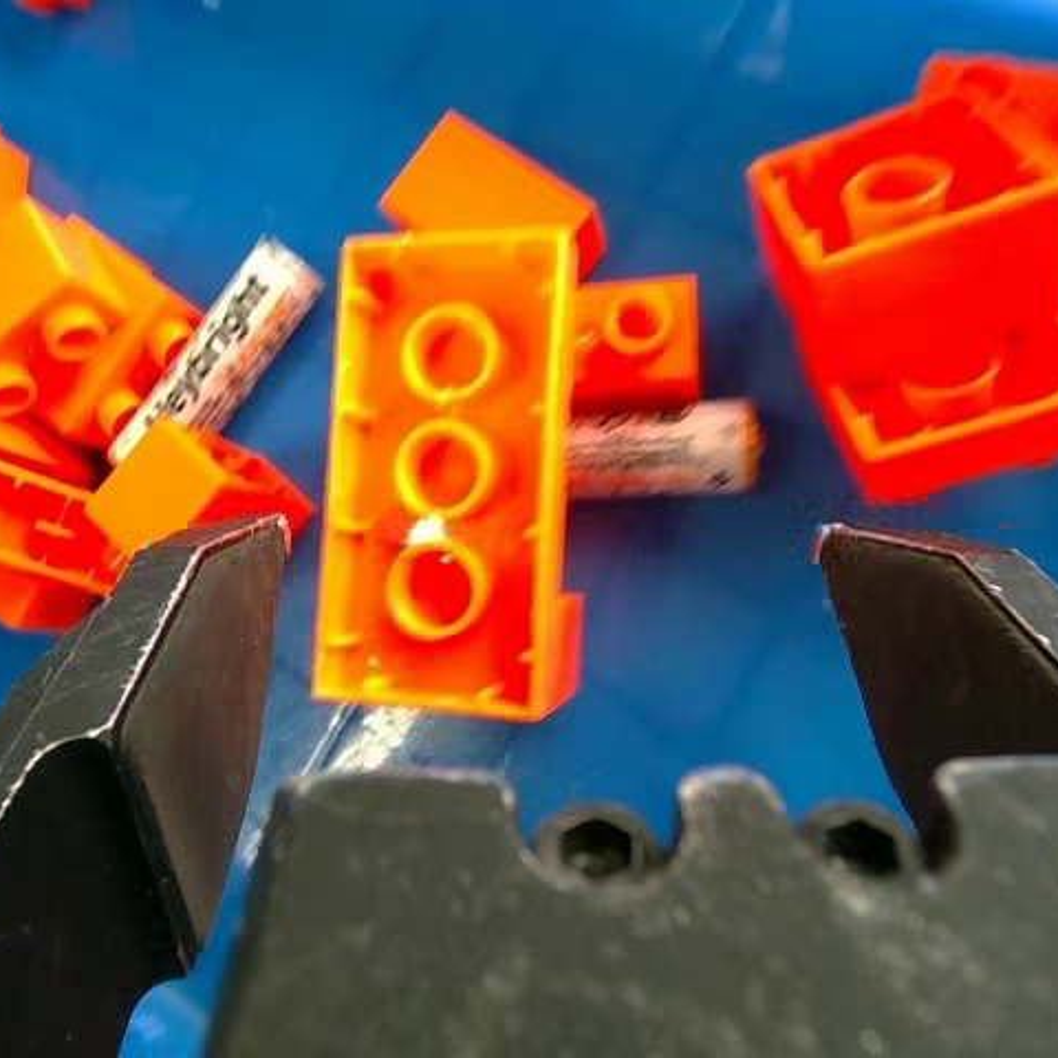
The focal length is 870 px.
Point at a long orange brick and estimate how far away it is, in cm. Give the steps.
Pixel: (446, 474)
Endpoints: (444, 710), (460, 228)
Apparent size = √((460 − 444)² + (710 − 228)²) = 482 px
Actual size ≈ 6.5 cm
Depth = focal length × actual size ÷ apparent size = 870 × 6.5 ÷ 482 = 11.7 cm
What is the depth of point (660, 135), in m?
0.145
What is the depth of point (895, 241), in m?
0.105
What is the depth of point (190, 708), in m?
0.071
